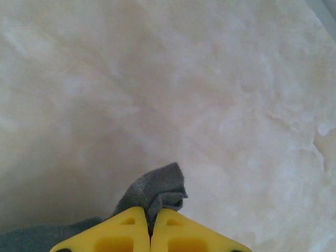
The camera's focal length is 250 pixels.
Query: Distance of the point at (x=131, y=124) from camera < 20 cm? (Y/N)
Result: Y
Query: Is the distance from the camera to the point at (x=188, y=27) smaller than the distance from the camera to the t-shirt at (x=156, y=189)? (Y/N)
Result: N
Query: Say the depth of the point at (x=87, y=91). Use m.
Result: 0.116 m
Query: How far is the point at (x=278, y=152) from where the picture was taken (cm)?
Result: 17.3 cm
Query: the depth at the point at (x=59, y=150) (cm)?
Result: 11.3 cm
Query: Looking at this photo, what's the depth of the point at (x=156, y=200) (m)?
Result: 0.093 m
